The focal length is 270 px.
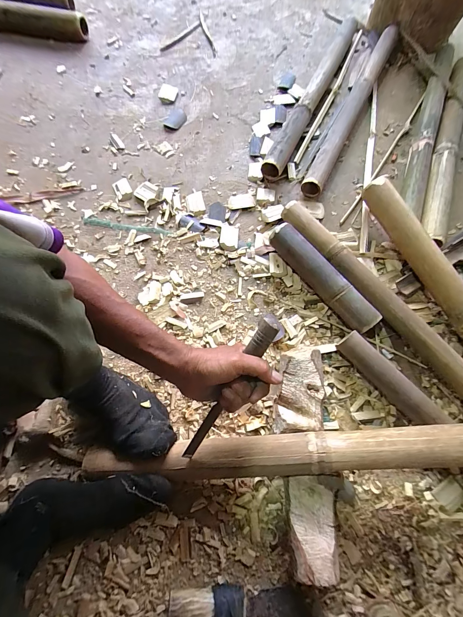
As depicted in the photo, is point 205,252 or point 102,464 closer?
point 102,464

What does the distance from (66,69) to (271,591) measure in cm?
127.1

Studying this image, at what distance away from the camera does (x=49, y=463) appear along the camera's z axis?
469 mm

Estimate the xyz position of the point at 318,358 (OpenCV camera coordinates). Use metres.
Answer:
(0.153, 0.088, 0.476)

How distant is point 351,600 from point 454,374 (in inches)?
15.61

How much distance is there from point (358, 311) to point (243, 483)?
0.36 meters

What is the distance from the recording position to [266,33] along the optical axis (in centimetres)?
83.4

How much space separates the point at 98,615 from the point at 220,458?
0.978 ft

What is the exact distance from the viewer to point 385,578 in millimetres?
426

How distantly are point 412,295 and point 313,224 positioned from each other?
0.26 meters

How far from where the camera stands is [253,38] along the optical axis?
83.1cm

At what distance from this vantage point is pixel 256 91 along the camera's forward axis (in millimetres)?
762

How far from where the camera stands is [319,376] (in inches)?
18.17

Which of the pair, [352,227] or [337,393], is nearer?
[337,393]

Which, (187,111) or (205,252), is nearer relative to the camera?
(205,252)

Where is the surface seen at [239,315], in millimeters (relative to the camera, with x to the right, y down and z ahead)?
(16, 15, 559)

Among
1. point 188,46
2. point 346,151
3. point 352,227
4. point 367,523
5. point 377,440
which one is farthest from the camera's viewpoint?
point 188,46

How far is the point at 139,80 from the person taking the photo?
77.2 cm

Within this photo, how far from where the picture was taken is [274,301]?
22.29 inches

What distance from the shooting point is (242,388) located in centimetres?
35.6

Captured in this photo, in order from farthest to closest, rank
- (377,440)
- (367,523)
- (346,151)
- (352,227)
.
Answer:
(346,151), (352,227), (367,523), (377,440)

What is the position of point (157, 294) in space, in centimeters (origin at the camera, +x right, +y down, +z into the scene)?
(-15.4, -2.8, 56.7)

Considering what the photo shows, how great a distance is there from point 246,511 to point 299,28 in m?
1.28
